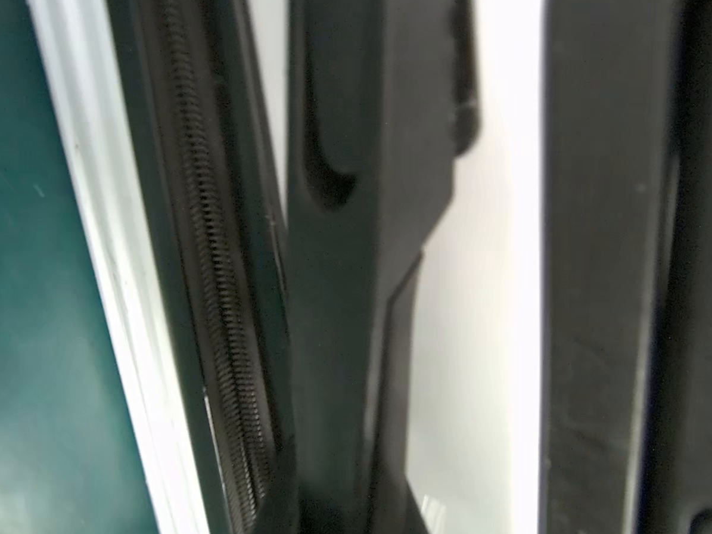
How far does pixel (x=103, y=455) lie from the point of view of this shot? Reply in plain English.
About 19.5 cm from the camera.
how far away is pixel (x=86, y=311) from pixel (x=103, y=455)
Reply in plain English.
Looks like 6.8 cm.
I'd like the distance from the camera to pixel (x=403, y=494). Reply in plain English.
It's about 7.0 cm away.
Say the depth of pixel (x=672, y=506). Reply in plain English.
I'd estimate 7.9 cm.
